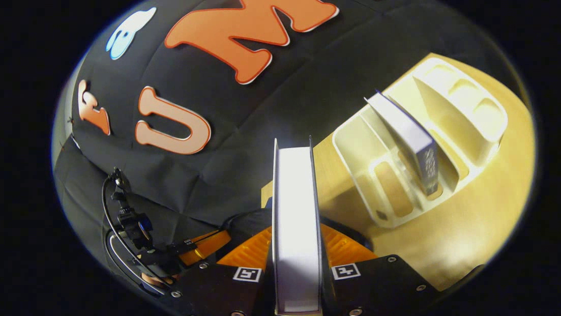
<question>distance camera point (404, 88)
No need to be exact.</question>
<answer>About 10 in.</answer>
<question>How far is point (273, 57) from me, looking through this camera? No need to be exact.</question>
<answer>About 14 in.</answer>
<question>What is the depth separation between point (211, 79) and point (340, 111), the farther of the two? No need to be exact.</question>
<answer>About 7 in.</answer>
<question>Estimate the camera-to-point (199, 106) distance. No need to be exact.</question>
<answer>About 17 in.</answer>
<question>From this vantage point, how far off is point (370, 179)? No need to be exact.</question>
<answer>About 16 in.</answer>
